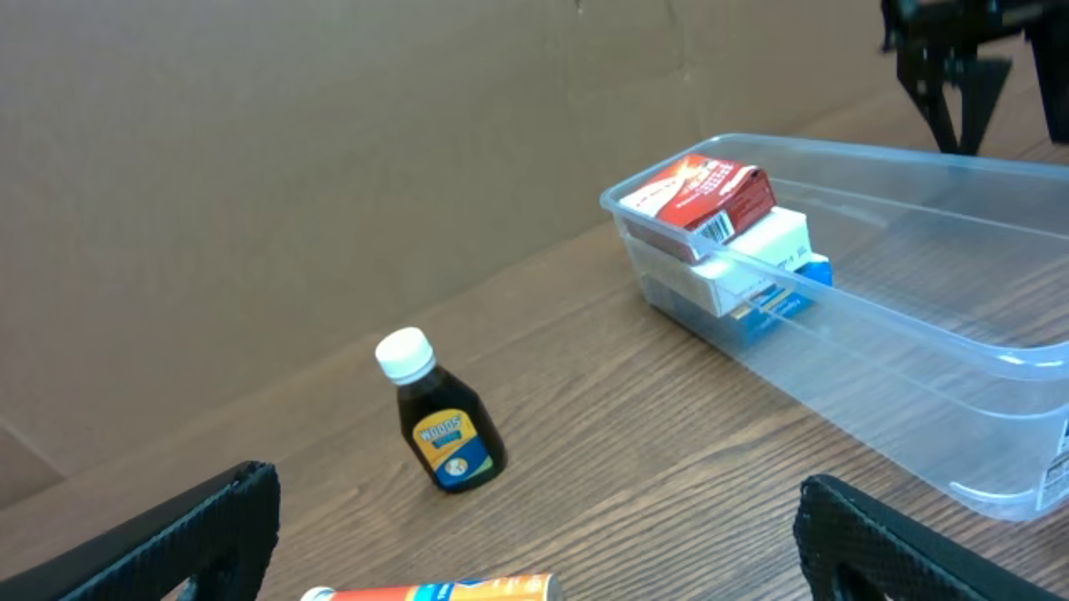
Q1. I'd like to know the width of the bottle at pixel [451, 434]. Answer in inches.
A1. Somewhere near 1.9 in.

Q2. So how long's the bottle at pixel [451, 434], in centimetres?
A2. It measures roughly 11.3 cm.

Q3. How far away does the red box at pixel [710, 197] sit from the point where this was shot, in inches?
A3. Around 13.6 in.

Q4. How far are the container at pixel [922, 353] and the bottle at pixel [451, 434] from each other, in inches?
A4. It's about 9.5 in.

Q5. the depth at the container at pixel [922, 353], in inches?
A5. 8.1 in, roughly.

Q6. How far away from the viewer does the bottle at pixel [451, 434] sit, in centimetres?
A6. Close to 32.6 cm.

